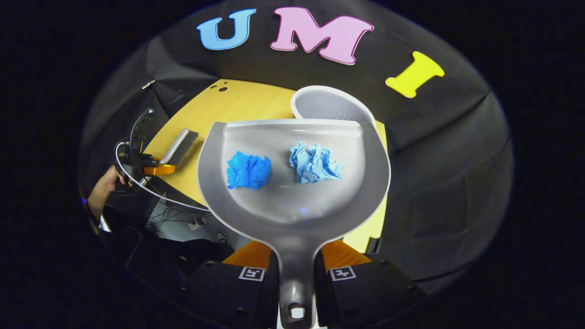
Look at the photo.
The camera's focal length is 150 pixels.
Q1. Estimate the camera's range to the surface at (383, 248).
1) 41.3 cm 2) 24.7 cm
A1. 1

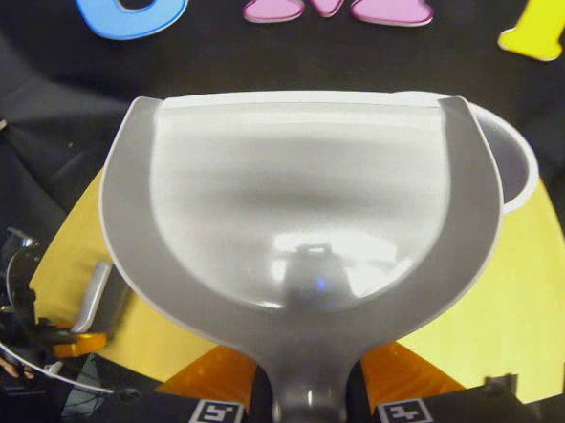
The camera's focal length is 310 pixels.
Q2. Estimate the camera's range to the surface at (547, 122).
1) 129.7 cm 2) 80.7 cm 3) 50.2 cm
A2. 3

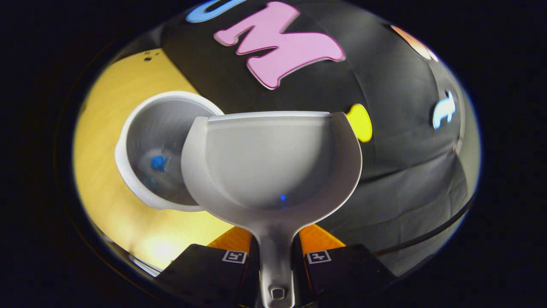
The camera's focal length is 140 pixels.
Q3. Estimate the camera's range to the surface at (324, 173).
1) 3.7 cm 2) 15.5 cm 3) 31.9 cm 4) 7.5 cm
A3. 2

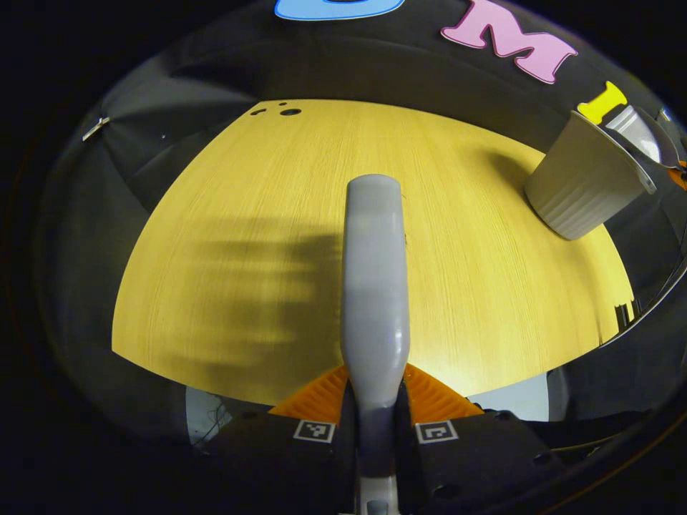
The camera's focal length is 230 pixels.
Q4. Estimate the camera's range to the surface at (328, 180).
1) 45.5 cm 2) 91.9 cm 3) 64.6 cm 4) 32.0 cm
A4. 4

